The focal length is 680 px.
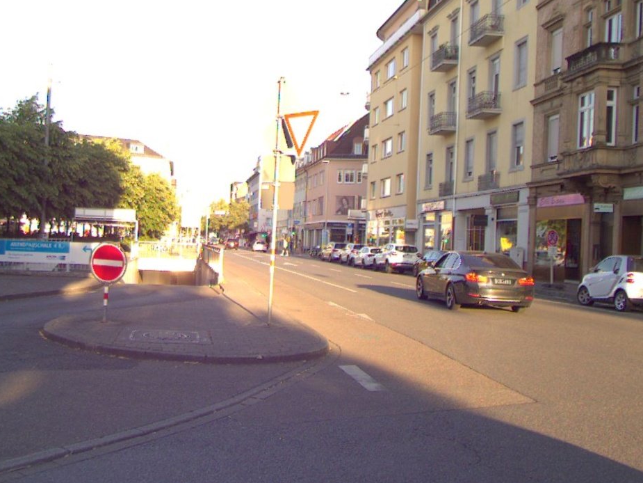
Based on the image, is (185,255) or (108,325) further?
(185,255)

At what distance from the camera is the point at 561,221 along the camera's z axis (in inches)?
1243

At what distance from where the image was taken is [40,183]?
36392mm

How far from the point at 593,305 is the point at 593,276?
1.99 m

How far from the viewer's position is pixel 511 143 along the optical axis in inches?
1450

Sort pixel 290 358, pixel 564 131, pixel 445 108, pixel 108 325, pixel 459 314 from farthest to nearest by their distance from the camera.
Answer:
1. pixel 445 108
2. pixel 564 131
3. pixel 459 314
4. pixel 108 325
5. pixel 290 358

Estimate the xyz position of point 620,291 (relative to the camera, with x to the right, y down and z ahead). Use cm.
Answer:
(814, 135, 2043)

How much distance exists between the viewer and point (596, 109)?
27.8m

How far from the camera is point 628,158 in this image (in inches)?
1082

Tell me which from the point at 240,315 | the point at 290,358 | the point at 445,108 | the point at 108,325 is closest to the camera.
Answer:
the point at 290,358

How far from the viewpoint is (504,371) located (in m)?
8.60

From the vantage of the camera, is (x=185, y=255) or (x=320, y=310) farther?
(x=185, y=255)

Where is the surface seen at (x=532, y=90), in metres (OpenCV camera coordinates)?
(9.85, -6.91, 34.40)

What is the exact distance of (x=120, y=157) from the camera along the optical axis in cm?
4985

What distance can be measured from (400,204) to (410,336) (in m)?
42.2

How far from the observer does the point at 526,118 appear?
35.0m

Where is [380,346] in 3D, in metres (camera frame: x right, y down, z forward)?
(0.83, 1.48, 10.33)

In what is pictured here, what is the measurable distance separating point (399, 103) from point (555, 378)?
48.1 meters

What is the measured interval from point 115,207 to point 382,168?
25.1 m

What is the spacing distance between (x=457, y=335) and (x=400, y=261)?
27.7 m

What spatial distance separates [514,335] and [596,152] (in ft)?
59.2

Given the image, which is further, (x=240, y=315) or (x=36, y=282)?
(x=36, y=282)

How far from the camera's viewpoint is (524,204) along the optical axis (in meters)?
34.9
